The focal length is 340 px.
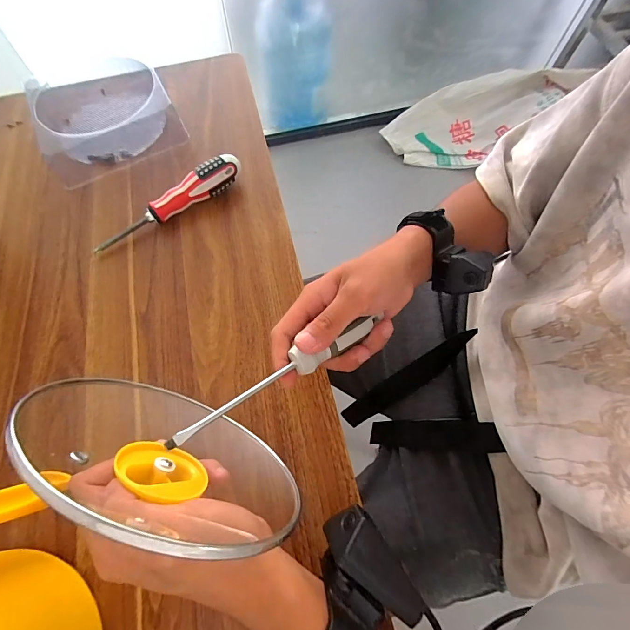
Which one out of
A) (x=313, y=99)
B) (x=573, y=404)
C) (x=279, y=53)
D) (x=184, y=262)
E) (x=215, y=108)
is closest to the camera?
(x=573, y=404)

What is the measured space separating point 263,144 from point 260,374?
0.30 m

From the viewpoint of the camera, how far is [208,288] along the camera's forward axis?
34.5cm

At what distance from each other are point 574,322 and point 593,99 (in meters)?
0.17

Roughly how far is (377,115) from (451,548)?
1518mm

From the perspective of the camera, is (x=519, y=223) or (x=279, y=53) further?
(x=279, y=53)

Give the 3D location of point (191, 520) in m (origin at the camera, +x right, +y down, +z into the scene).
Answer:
(-0.061, 0.099, 0.167)

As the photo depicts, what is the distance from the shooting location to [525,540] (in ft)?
1.33

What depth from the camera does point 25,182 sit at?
0.40 m

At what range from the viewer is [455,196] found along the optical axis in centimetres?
38.6

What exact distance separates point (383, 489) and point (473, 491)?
10.4 cm

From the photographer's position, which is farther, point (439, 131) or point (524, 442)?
point (439, 131)

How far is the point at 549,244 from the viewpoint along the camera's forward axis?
33.8 cm

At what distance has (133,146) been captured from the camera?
414 millimetres

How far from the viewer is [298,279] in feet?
1.16

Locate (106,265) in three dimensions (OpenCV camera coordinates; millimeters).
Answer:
(-229, -55, 354)

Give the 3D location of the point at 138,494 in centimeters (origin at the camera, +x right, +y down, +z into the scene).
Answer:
(-9.0, 9.0, 17.2)

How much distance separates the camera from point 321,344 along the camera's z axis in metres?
0.25

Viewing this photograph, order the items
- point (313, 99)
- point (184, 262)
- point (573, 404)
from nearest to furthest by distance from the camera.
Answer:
1. point (573, 404)
2. point (184, 262)
3. point (313, 99)

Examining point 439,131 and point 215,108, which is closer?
point 215,108

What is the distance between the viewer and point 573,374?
0.29 metres

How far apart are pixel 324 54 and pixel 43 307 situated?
122.6cm

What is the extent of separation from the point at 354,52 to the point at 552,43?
765 mm
